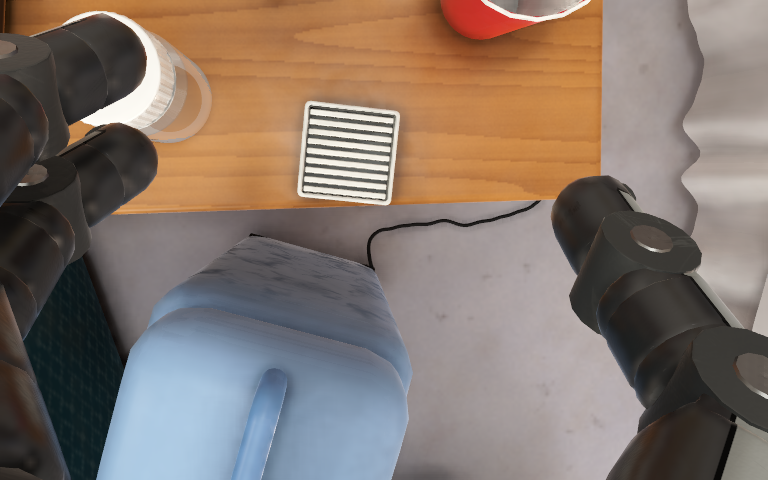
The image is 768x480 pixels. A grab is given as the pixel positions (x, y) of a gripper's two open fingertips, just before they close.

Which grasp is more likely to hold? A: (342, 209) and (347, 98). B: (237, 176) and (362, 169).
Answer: A

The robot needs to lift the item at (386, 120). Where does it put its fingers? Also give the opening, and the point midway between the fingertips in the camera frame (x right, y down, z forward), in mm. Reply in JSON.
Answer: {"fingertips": [[286, 147], [409, 160]], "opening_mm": 88, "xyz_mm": [-26, -61, 423]}

